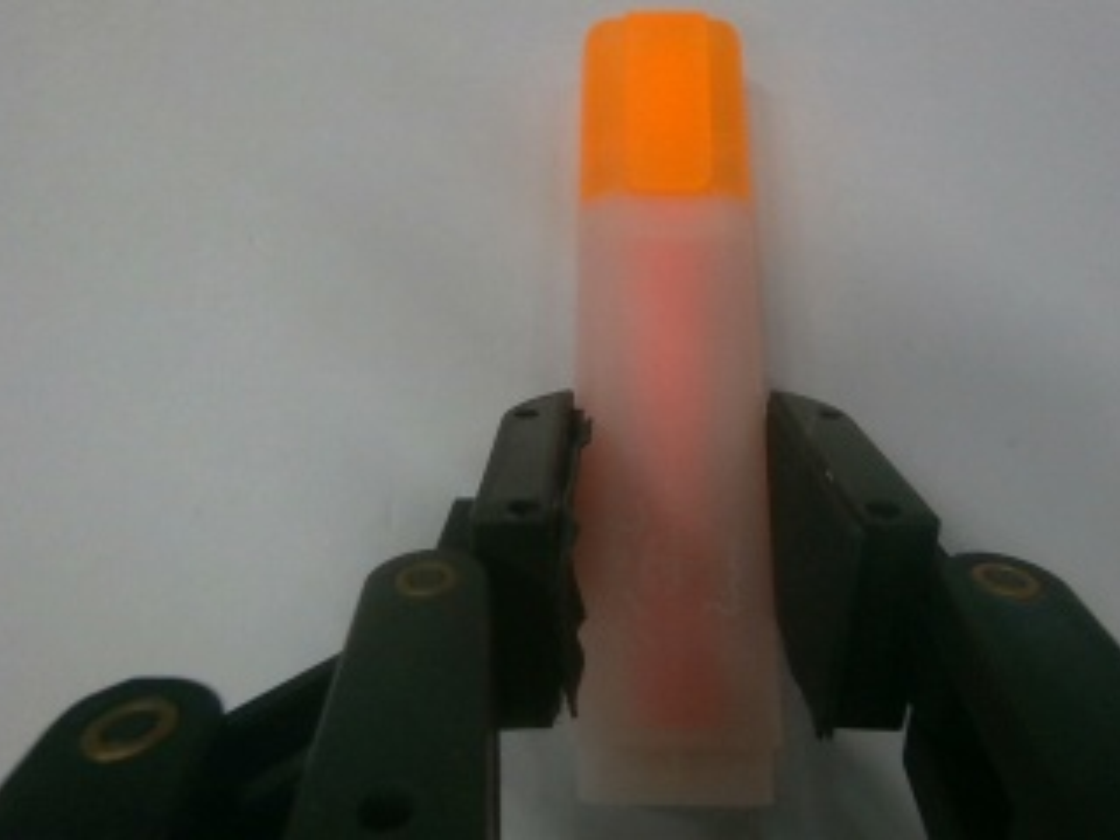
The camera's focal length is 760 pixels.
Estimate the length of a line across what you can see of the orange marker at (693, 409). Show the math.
Physical span ≈ 2.1 cm
Endpoints: (590, 411), (761, 408)
Span in pixels = √((761 - 590)² + (411 - 408)²) = 171 px
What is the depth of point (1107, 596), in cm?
10.4
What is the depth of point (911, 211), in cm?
12.4
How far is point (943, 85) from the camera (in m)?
0.132
